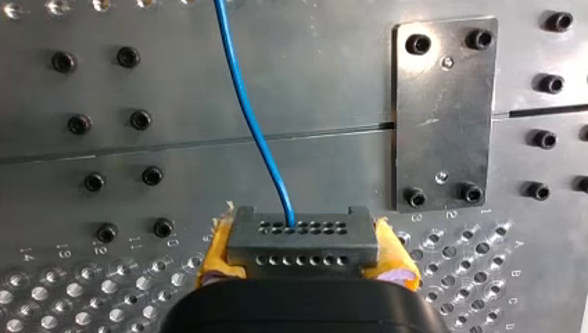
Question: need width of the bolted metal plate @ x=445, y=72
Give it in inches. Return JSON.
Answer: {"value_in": 1.9}

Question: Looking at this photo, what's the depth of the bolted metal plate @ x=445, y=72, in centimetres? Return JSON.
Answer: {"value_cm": 21.1}

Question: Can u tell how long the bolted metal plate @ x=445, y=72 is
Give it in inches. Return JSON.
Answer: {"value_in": 3.9}

